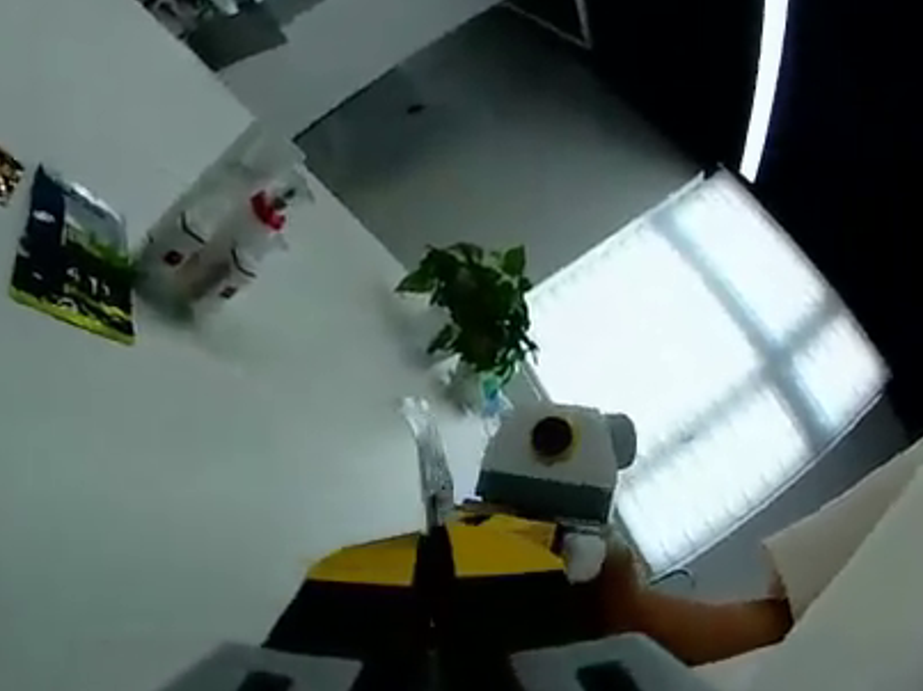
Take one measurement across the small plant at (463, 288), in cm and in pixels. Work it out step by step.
Real size ≈ 34.6 cm
Endpoints: (459, 243), (472, 368)
Size in the image = √((472 - 459)² + (368 - 243)²) = 126 px
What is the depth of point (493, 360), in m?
1.22
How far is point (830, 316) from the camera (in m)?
2.03
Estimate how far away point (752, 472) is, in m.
1.98
